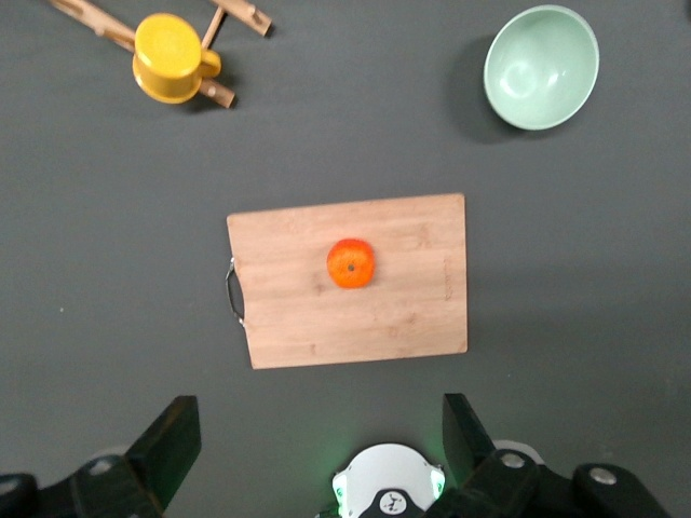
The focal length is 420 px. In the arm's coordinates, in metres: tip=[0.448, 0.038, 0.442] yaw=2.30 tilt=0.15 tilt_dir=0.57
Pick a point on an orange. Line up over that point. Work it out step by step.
Orange: at (351, 256)
Where the gripper would land: (348, 237)
Offset right in the image ≈ 0.005 m
Offset up in the image ≈ -0.017 m
Image right, in the arm's axes = (cos(yaw), sin(yaw)) = (cos(2.30), sin(2.30)) = (-0.666, 0.746)
Image up, in the arm's axes = (-sin(yaw), cos(yaw)) = (-0.746, -0.666)
Move = offset right * image right + offset up * image up = 0.005 * (-0.666, 0.746) + (-0.017) * (-0.746, -0.666) = (0.009, 0.015) m
Target = tip + move = (0.448, 0.038) + (0.009, 0.015) = (0.457, 0.053) m
Distance to move = sqrt(0.009^2 + 0.015^2) = 0.017 m
Lined up to begin with (within 0.02 m)? 0.017 < 0.02, so yes
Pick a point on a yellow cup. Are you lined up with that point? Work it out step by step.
Yellow cup: at (171, 64)
Where the gripper would land: (348, 237)
Offset right in the image ≈ -0.184 m
Offset up in the image ≈ 0.206 m
Image right, in the arm's axes = (cos(yaw), sin(yaw)) = (cos(2.30), sin(2.30)) = (-0.666, 0.746)
Image up, in the arm's axes = (-sin(yaw), cos(yaw)) = (-0.746, -0.666)
Move = offset right * image right + offset up * image up = -0.184 * (-0.666, 0.746) + 0.206 * (-0.746, -0.666) = (-0.031, -0.274) m
Target = tip + move = (0.448, 0.038) + (-0.031, -0.274) = (0.417, -0.236) m
Distance to move = sqrt((-0.031)^2 + (-0.274)^2) = 0.276 m
Lined up (within 0.02 m)? 0.276 >= 0.02, so no
